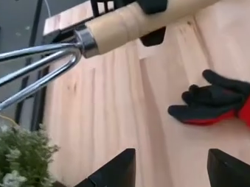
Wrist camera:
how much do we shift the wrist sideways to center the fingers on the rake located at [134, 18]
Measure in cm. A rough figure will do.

left by 2 cm

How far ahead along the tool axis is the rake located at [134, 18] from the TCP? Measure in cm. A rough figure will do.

4 cm

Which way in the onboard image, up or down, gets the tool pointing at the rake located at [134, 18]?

up

